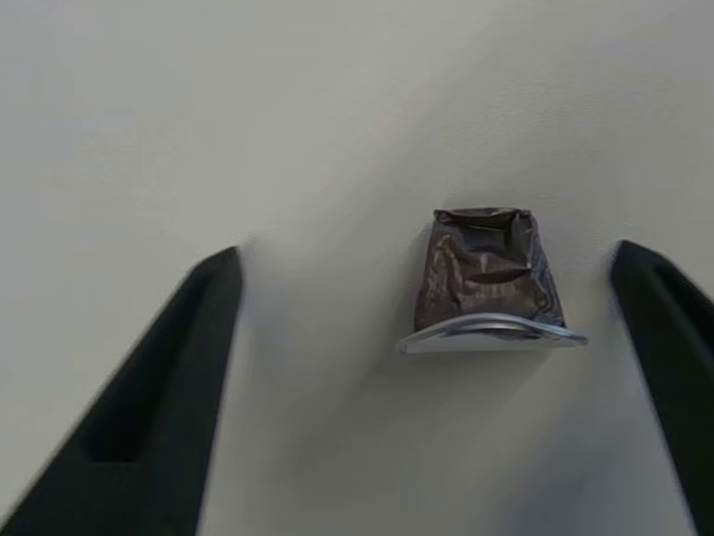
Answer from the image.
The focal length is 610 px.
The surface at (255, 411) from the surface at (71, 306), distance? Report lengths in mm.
48
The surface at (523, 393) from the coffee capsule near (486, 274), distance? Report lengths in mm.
36
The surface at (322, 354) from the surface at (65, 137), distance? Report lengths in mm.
73
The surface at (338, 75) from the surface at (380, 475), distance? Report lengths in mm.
88
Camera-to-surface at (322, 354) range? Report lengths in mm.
135
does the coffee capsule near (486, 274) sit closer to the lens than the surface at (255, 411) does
yes
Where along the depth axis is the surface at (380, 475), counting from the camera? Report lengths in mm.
137
